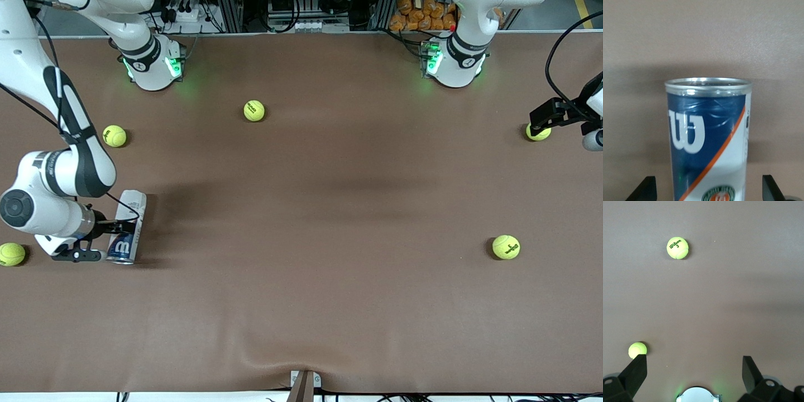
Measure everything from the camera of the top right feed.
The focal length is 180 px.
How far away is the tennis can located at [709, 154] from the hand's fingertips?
5.1 cm

